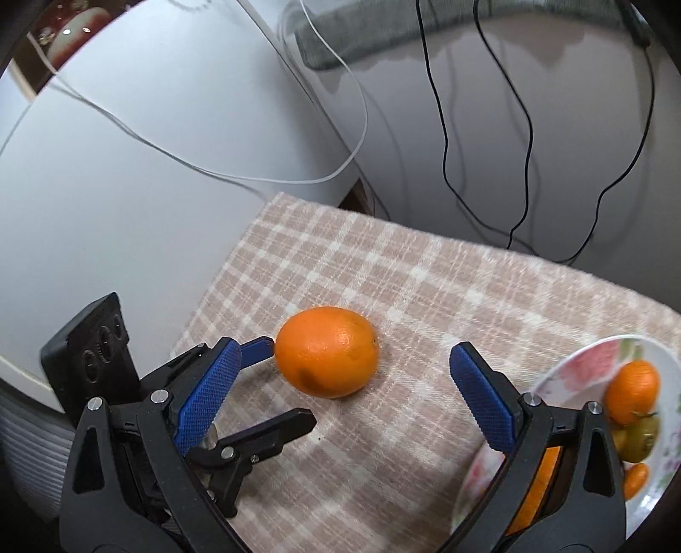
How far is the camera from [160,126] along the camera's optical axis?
0.758 ft

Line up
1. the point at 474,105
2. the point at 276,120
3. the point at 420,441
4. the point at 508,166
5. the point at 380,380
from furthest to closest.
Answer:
the point at 276,120 > the point at 508,166 > the point at 474,105 > the point at 380,380 > the point at 420,441

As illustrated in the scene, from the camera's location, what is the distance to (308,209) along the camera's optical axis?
318 millimetres

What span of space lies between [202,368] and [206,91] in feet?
1.143

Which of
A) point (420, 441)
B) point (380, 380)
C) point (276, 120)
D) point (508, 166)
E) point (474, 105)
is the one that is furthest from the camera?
point (276, 120)

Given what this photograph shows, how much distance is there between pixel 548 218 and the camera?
0.997ft

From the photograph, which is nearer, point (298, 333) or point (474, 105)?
point (298, 333)

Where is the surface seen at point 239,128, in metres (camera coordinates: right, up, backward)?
(-0.146, 0.198, -0.313)

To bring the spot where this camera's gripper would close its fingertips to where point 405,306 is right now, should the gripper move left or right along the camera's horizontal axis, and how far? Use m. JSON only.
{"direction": "right", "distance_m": 0.047}

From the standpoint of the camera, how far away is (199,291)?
34.2 cm

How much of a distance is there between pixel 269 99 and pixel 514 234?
18.06 inches

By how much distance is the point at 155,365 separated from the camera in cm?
30.6

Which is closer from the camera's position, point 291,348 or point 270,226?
point 291,348

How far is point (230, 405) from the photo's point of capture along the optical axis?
22.0cm

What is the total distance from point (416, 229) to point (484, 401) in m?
0.522

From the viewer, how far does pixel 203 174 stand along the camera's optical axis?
0.300 metres

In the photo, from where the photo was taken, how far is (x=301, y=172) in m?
0.416

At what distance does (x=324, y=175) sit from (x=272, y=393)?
0.372 metres

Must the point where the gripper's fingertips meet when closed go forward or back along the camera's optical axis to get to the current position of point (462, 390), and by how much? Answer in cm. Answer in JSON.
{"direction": "back", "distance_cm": 3.6}

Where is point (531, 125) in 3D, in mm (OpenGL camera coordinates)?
(218, 165, -209)

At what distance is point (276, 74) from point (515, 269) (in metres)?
0.410

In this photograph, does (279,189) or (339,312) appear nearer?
(339,312)

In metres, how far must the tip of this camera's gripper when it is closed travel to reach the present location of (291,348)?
0.047

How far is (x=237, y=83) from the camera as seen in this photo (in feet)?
0.924

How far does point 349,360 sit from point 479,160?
0.327 meters

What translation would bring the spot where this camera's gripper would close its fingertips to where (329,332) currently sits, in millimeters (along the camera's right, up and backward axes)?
(-9, -2, -25)

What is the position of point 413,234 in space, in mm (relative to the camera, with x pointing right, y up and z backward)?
(63, 30, -227)
